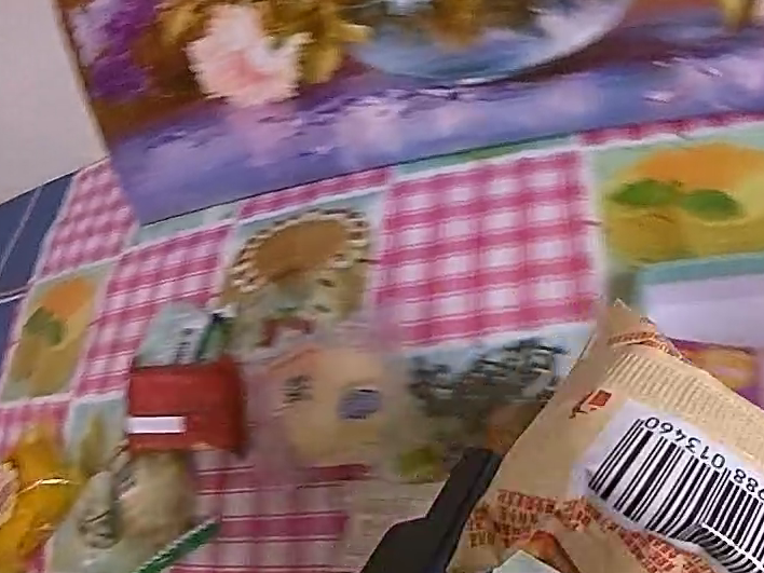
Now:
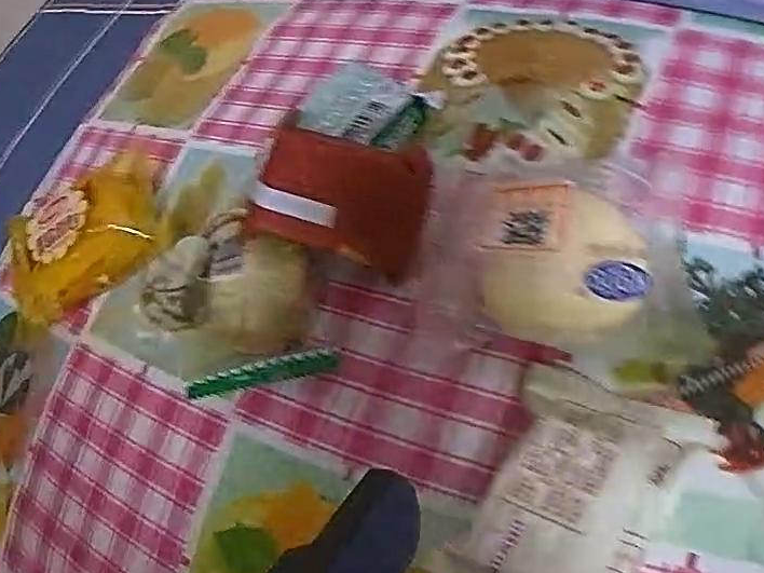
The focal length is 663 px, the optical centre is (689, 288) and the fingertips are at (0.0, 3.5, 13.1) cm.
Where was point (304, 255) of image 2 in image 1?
[177, 458]
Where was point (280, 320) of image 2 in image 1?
[176, 511]
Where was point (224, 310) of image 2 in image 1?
[136, 517]
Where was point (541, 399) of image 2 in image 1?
[352, 505]
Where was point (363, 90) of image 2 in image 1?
[178, 321]
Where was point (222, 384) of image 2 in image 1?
[150, 571]
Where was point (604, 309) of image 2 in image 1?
[362, 426]
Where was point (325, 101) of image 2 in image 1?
[154, 340]
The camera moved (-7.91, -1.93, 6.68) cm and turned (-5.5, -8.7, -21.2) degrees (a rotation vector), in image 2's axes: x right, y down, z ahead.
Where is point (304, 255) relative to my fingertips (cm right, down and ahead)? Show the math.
Same point in image 1: (177, 458)
Lens distortion: too large to triangulate
Depth by eye ≈ 22.5 cm
Right of the camera ≈ -14.8 cm
Down from the camera ≈ -1.3 cm
Offset = (right, down, depth) − fingertips = (-14.8, -1.3, 22.5) − (0.0, 3.5, 13.1) = (-14.8, -4.8, 9.4) cm
Between the fingers? no
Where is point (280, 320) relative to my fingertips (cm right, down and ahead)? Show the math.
Same point in image 1: (176, 511)
Lens distortion: noticeable, but triangulation still works here
Corrected for the turn = (176, 511) rotated by (5.5, 8.7, 21.2) degrees = (297, 266)
Shift in y = 266 − 320 = -54 px
Pixels from centre = 266 − 288 = -22 px
Depth = (focal length × move down − pixels from centre × move ahead) ÷ shift = (663 × (-1.93) − (-22) × 6.68) ÷ (-54) = (-1279.59 − (-146.96)) ÷ (-54) = -1132.63 ÷ (-54) = 21.0 cm
Right of the camera ≈ -15.0 cm
Down from the camera ≈ 1.2 cm
Offset = (right, down, depth) − fingertips = (-15.0, 1.2, 21.0) − (0.0, 3.5, 13.1) = (-15.0, -2.3, 7.9) cm
Between the fingers? no
